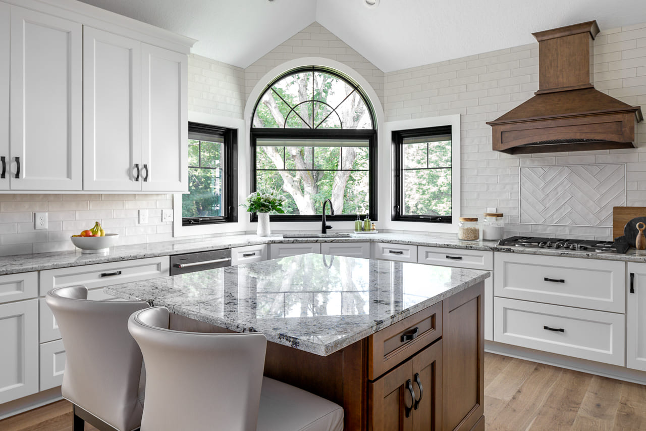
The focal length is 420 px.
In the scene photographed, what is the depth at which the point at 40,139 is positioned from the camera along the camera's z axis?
109 inches

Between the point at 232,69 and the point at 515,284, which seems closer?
the point at 515,284

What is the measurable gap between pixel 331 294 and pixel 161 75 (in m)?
2.71

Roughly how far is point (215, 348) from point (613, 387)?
10.3ft

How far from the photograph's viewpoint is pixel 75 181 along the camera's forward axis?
2939 millimetres

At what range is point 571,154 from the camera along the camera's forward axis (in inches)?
146

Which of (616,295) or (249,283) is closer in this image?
(249,283)

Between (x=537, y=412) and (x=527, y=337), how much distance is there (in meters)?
0.88

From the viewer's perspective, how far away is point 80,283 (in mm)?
2740

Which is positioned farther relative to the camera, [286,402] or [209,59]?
[209,59]

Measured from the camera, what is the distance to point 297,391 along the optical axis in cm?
140

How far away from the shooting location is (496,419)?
2527mm

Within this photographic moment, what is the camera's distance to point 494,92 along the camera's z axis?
413 cm

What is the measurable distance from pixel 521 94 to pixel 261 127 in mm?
2661

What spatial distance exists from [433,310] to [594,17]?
3207 millimetres

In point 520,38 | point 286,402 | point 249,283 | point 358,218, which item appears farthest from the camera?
point 358,218

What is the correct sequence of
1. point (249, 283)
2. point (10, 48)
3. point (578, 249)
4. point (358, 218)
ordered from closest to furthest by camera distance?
point (249, 283) → point (10, 48) → point (578, 249) → point (358, 218)

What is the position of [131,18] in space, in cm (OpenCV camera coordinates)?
(-144, -148, 320)

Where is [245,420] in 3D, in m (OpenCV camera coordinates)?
(-0.19, 0.50, 1.03)

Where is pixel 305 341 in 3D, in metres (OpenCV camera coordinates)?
(-0.05, 0.33, 1.11)

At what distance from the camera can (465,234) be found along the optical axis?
3.93 meters

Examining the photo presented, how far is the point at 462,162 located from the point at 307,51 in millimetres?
2066

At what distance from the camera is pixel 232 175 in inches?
181
